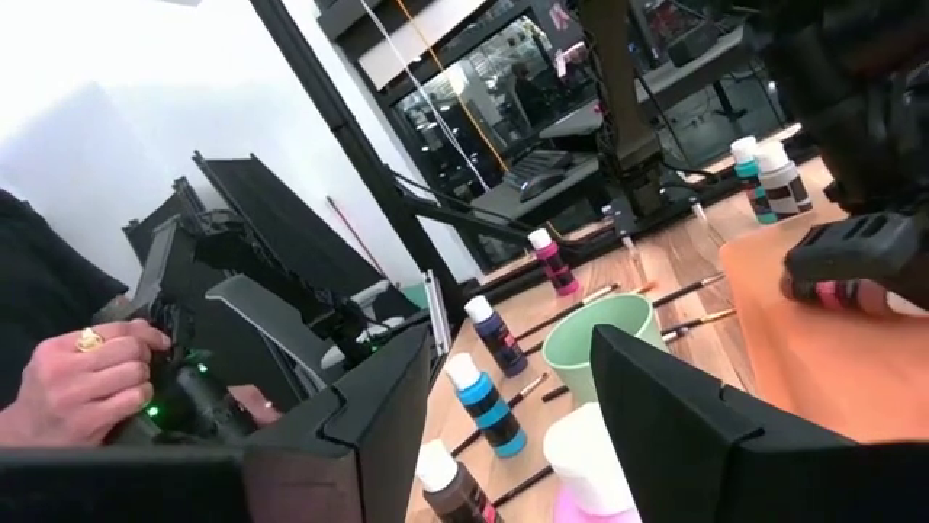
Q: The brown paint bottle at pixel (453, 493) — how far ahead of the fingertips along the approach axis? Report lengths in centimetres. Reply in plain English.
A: The brown paint bottle at pixel (453, 493) lies ahead of the gripper tips, along the gripper axis, by 14 cm.
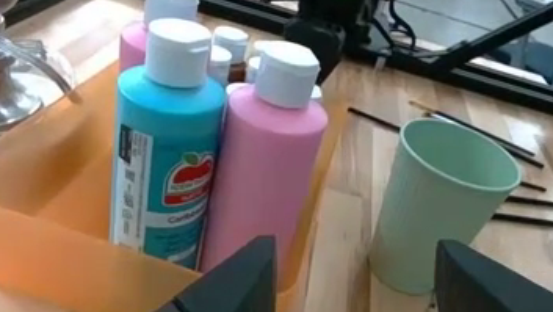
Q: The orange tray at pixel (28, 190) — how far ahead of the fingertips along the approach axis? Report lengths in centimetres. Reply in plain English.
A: The orange tray at pixel (28, 190) lies ahead of the gripper tips, along the gripper axis, by 20 cm.
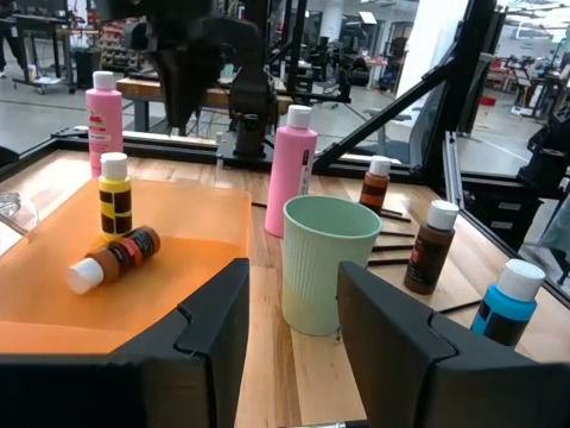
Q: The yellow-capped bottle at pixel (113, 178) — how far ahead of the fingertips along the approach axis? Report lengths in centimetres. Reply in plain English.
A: The yellow-capped bottle at pixel (113, 178) lies ahead of the gripper tips, along the gripper axis, by 33 cm.
